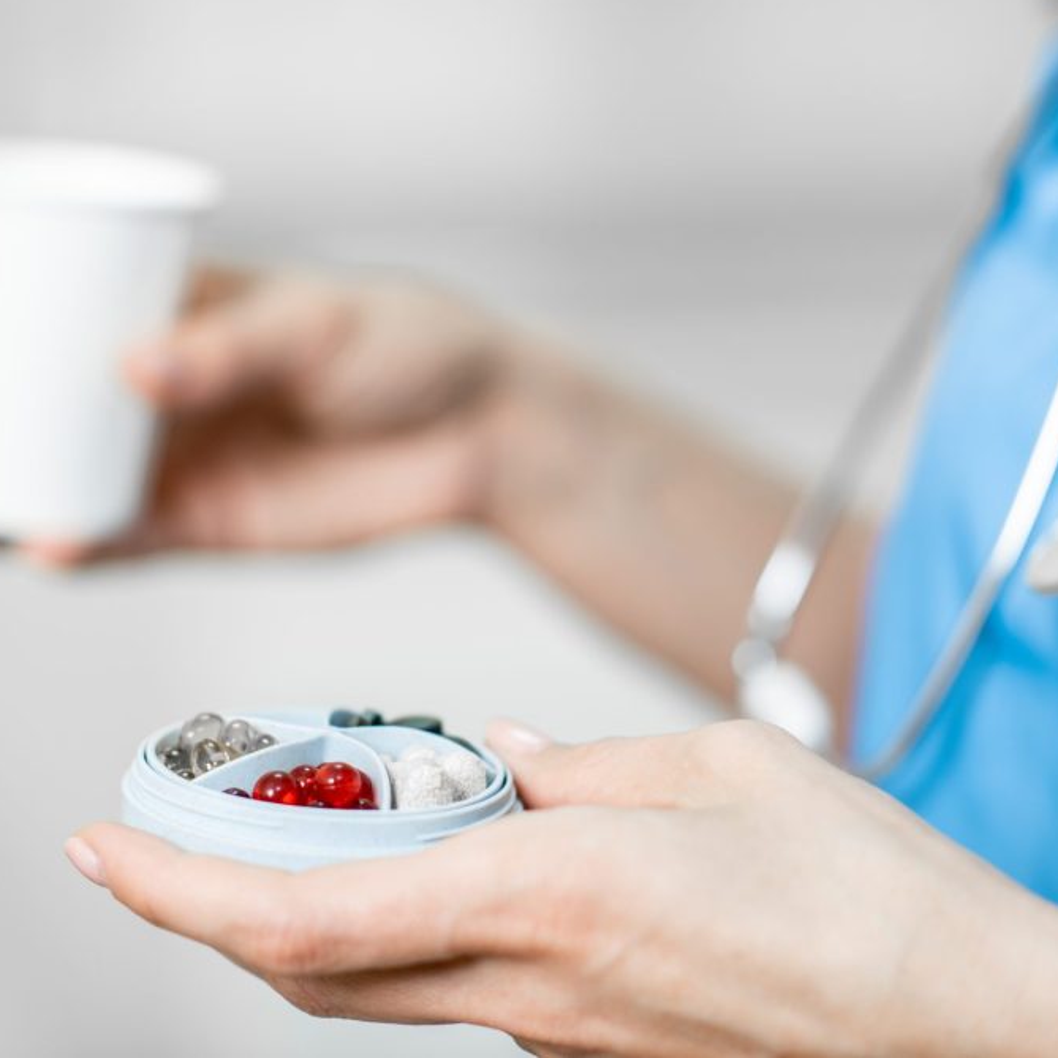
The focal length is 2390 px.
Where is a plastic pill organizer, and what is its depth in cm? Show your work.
Pixel: (313, 826)
Opposite edges: (124, 789), (514, 786)
Size in the image = sqrt((514 - 124)^2 + (789 - 786)^2) = 390 px
Physical size ≈ 6.9 cm
Depth = focal length * physical size / size in the image = 2390 * 6.9 / 390 = 42.3 cm
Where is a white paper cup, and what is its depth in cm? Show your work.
Pixel: (43, 323)
Opposite edges: (21, 536), (60, 141)
Size in the image = sqrt((60 - 21)^2 + (536 - 141)^2) = 397 px
Physical size ≈ 10.2 cm
Depth = focal length * physical size / size in the image = 2390 * 10.2 / 397 = 61.4 cm
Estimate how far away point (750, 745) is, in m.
0.416
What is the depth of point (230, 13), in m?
0.880
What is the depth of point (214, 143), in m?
0.898
